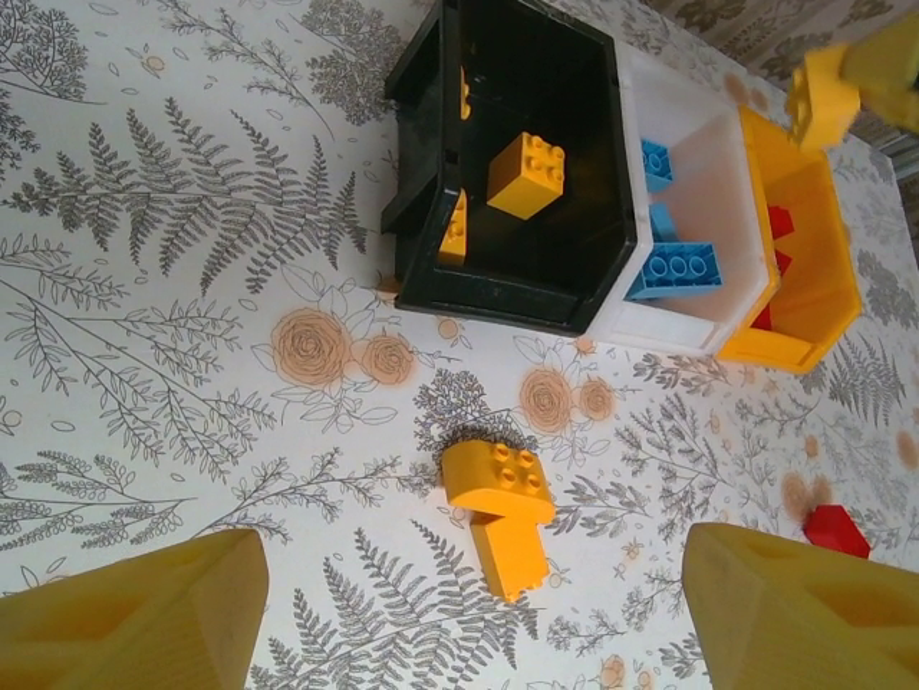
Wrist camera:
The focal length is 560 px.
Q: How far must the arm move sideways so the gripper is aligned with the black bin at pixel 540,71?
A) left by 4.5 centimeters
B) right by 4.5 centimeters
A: B) right by 4.5 centimeters
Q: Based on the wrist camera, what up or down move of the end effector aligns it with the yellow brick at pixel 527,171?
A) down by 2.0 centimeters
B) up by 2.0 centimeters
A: B) up by 2.0 centimeters
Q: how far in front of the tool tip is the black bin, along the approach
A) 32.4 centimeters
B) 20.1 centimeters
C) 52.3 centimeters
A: A) 32.4 centimeters
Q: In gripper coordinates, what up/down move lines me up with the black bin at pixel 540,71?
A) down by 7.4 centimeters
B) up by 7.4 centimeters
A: B) up by 7.4 centimeters
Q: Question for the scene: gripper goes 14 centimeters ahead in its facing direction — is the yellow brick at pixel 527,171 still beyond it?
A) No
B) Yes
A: B) Yes
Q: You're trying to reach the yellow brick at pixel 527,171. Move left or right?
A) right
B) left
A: A) right
